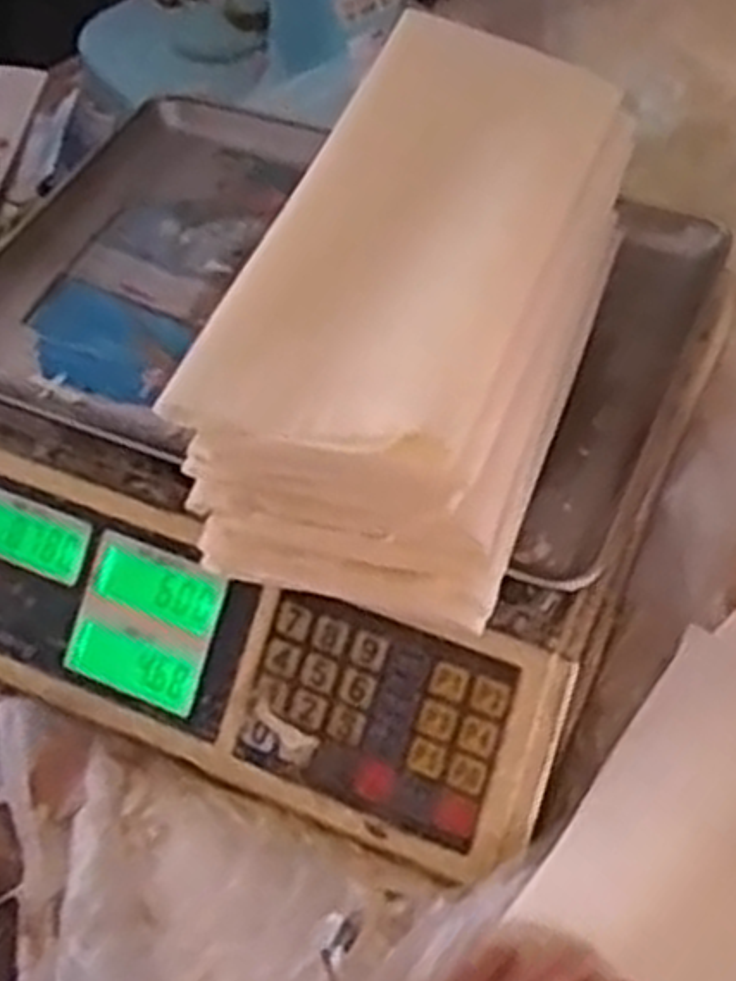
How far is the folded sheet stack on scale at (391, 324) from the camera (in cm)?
53.9
